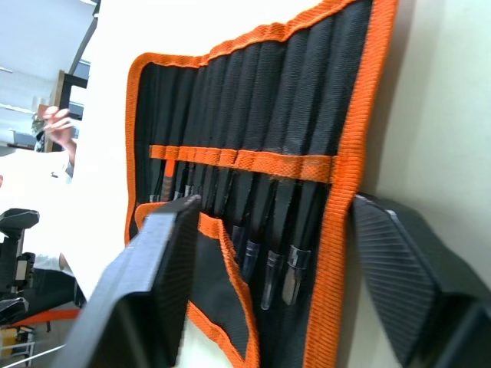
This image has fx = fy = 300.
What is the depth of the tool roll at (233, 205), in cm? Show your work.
Actual size ≈ 14.7 cm
Edges: (211, 338), (264, 25)
Size in the image = sqrt((264 - 211)^2 + (338 - 25)^2) = 317 px
Depth = focal length * actual size / size in the image = 300 * 14.7 / 317 = 13.9 cm
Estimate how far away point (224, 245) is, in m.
0.141
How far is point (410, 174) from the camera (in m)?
0.085
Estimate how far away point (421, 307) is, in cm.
6.2
